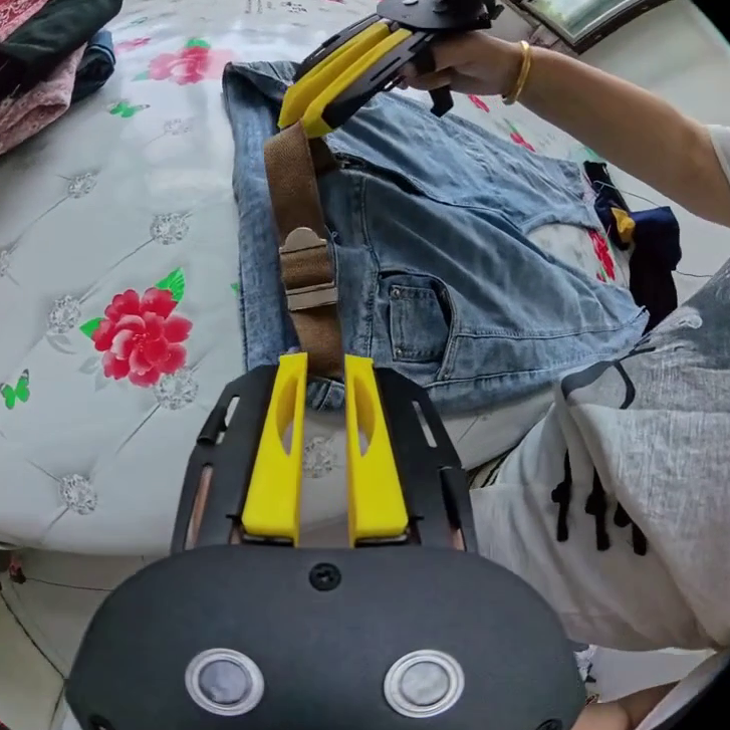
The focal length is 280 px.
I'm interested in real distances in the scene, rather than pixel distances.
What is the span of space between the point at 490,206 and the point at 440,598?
0.448 meters

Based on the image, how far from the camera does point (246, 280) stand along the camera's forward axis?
0.684 ft

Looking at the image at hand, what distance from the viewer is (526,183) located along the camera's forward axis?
0.475m

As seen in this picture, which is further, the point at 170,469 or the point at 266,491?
the point at 170,469

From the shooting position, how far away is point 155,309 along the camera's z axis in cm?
18.2

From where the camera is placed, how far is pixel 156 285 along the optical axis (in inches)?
7.23

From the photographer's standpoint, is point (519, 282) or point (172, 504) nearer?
point (172, 504)

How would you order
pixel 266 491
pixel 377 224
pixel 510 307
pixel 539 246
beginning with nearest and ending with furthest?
pixel 266 491 < pixel 377 224 < pixel 510 307 < pixel 539 246

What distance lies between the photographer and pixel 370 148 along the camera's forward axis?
0.285 m

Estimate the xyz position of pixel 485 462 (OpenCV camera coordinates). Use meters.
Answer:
(0.154, 0.122, 0.331)

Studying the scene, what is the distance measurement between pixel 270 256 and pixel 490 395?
0.834 ft

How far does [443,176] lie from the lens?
1.064 ft

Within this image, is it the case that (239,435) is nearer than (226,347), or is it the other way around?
(239,435)

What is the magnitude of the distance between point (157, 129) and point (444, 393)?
418 mm

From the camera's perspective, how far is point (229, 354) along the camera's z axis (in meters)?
0.204

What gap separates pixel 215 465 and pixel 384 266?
229 millimetres

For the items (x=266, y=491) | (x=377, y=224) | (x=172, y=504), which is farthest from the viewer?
(x=377, y=224)

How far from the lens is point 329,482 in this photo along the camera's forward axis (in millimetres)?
225

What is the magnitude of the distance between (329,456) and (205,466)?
0.539 ft

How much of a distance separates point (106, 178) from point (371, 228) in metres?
0.277

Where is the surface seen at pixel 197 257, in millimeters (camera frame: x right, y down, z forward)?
(-140, -91, 202)

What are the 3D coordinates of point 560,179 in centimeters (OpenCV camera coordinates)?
(59.4, -53.0, 61.2)

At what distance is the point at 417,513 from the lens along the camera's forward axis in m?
0.067
